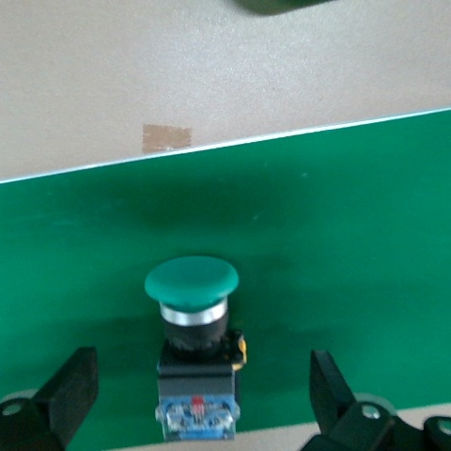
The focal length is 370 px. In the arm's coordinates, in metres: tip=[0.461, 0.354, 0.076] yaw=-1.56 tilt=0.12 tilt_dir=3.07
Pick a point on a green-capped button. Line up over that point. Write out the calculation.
Green-capped button: at (189, 284)
Where the gripper would land: (206, 359)
Error right in the picture ≈ -0.006 m
Error up in the picture ≈ 0.037 m
Picture right, in the arm's axes = (cos(yaw), sin(yaw)) = (cos(-1.56), sin(-1.56)) = (0.011, -1.000)
Picture up, in the arm's axes = (-sin(yaw), cos(yaw)) = (1.000, 0.011)
Move = error right · picture right + error up · picture up = -0.006 · (0.011, -1.000) + 0.037 · (1.000, 0.011) = (0.037, 0.006) m
New position = tip + move = (0.461, 0.354) + (0.037, 0.006) = (0.498, 0.360) m
Length of the move = √(0.037² + 0.006²) = 0.037 m
Lined up before the move (within 0.02 m)? 0.037 ≥ 0.02, so no
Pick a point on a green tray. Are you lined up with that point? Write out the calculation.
Green tray: at (373, 239)
Where the gripper would land: (206, 359)
Error right in the picture ≈ 0.077 m
Error up in the picture ≈ 0.051 m
Picture right, in the arm's axes = (cos(yaw), sin(yaw)) = (cos(-1.56), sin(-1.56)) = (0.011, -1.000)
Picture up, in the arm's axes = (-sin(yaw), cos(yaw)) = (1.000, 0.011)
Move = error right · picture right + error up · picture up = 0.077 · (0.011, -1.000) + 0.051 · (1.000, 0.011) = (0.052, -0.076) m
New position = tip + move = (0.461, 0.354) + (0.052, -0.076) = (0.513, 0.278) m
Length of the move = √(0.052² + (-0.076)²) = 0.092 m
Lined up (within 0.02 m)? 0.092 ≥ 0.02, so no
